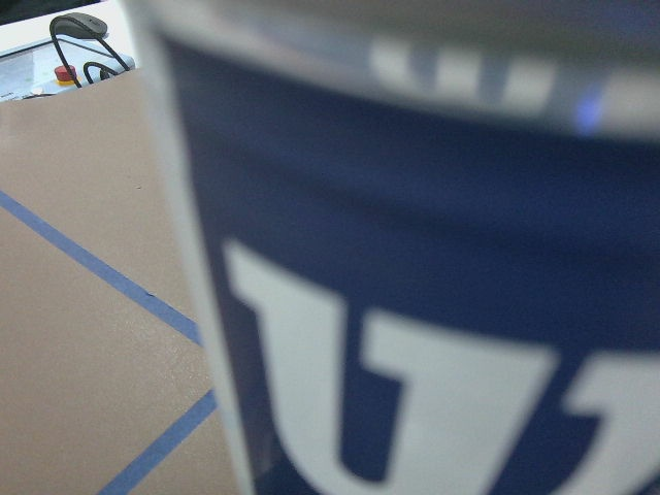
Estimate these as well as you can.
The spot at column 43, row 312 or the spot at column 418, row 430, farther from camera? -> That would be the spot at column 43, row 312.
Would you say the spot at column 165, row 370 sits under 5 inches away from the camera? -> Nope.
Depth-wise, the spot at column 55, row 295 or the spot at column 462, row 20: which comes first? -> It's the spot at column 462, row 20.
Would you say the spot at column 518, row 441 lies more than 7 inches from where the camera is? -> Nope.
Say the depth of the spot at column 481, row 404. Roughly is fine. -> I'd estimate 4 inches.
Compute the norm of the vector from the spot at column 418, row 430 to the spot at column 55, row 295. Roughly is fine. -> Around 10 inches.
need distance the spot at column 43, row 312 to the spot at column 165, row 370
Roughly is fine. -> Estimated: 4 inches.
